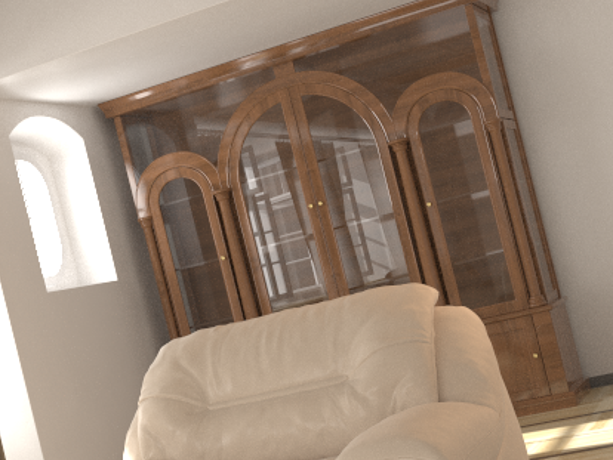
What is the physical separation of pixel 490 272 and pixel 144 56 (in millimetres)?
2175

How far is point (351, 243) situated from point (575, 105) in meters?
1.48

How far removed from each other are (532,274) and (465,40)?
1298 millimetres

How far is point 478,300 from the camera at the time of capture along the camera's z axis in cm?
716

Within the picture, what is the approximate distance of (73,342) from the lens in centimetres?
699

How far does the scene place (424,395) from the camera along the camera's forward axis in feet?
12.3

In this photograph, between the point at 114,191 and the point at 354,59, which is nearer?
the point at 354,59

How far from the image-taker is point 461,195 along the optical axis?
7164mm

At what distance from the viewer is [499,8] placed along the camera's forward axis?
7.61 metres

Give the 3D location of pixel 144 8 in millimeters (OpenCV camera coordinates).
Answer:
(-759, -1036, 6153)

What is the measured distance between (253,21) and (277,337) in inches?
116

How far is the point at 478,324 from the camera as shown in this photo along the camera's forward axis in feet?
13.2

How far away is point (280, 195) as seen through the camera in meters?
7.51

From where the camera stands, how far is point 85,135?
25.2 feet

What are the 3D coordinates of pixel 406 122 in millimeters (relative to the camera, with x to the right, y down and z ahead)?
(542, -587, 7237)

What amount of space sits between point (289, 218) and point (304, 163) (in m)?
0.32

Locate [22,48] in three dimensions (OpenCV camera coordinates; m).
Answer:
(-1.38, -0.89, 6.38)

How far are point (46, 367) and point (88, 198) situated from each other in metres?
1.33

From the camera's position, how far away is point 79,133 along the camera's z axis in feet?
25.0
